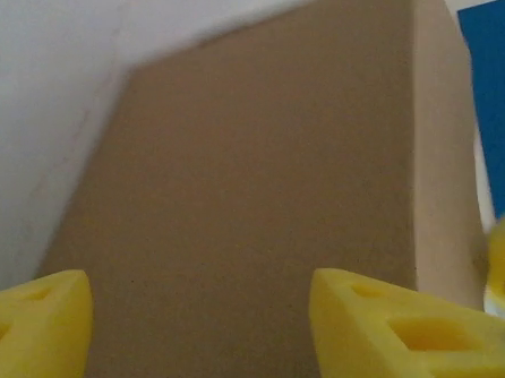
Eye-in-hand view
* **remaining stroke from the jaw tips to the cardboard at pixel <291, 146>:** 2.6 in
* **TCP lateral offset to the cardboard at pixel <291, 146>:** 1.3 in right
